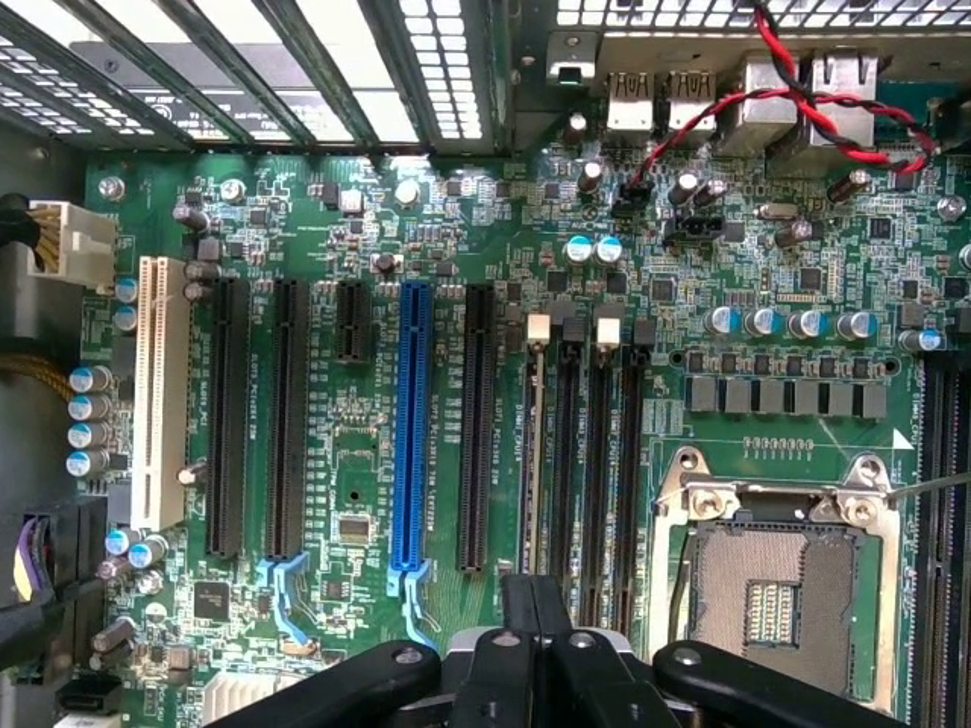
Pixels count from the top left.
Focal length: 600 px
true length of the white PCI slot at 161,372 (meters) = 0.084
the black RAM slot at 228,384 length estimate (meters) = 0.088
